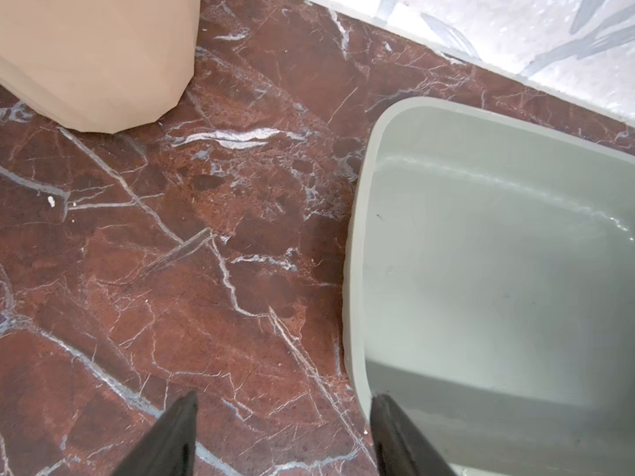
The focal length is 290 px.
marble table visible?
Yes
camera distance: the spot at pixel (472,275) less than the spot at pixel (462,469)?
No
